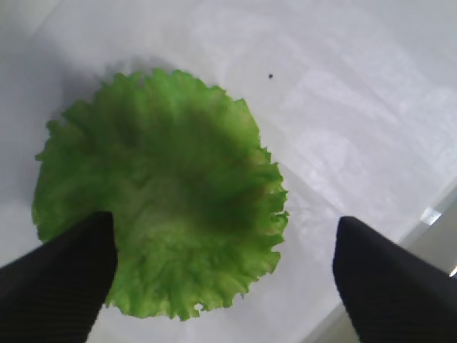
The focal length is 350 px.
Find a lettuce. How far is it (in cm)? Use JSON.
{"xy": [162, 153], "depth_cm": 15.7}
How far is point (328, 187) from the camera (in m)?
0.180
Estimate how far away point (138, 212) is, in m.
0.160
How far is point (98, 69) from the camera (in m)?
0.168
